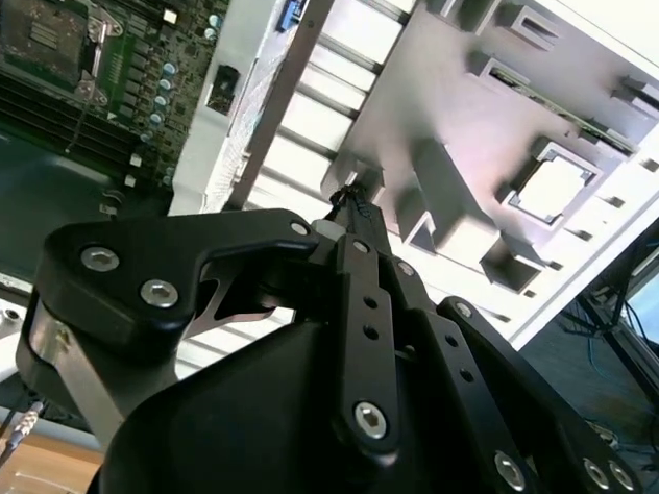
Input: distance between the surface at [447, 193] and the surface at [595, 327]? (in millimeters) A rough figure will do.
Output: That's roughly 1069 millimetres.
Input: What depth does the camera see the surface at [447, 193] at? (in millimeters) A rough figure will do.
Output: About 270 millimetres.
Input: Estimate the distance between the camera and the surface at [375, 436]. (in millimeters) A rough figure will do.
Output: Close to 64 millimetres.
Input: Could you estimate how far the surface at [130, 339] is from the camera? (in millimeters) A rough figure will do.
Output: 70 millimetres or so.
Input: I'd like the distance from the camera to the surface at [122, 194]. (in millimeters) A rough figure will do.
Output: It's roughly 346 millimetres from the lens.
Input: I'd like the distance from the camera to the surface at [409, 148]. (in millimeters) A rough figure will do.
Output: Approximately 349 millimetres.
